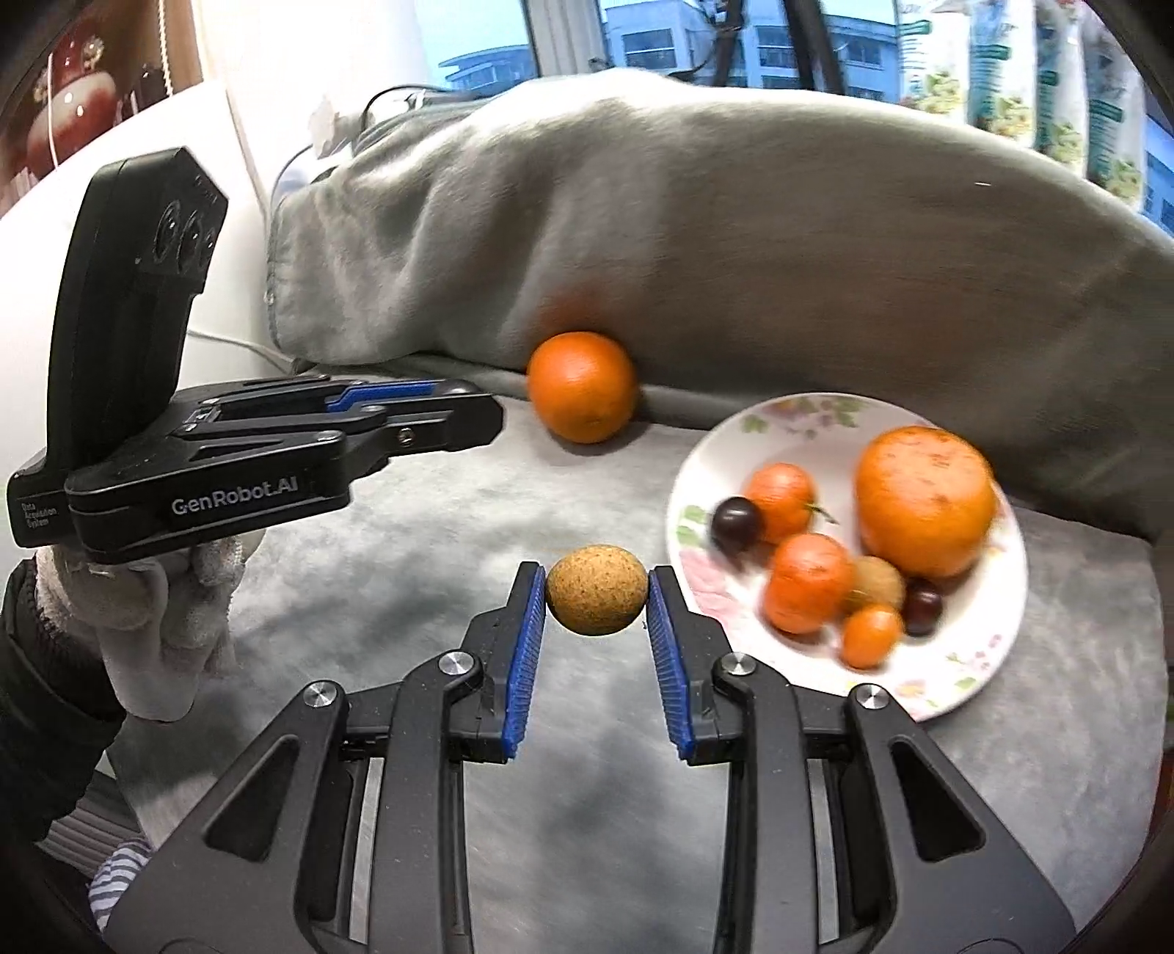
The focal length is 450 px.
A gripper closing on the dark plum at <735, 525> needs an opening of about 2 cm.
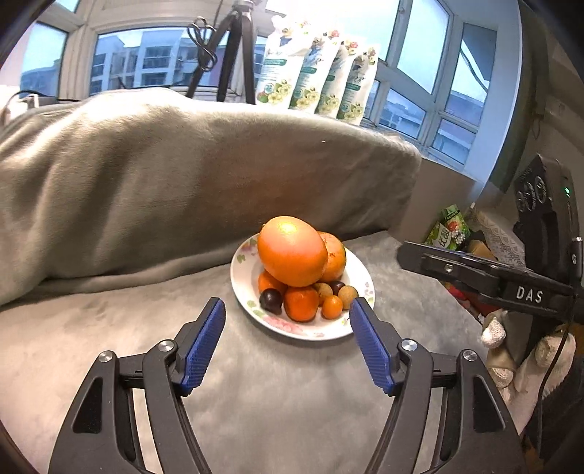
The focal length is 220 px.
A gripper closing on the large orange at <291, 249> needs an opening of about 7 cm.
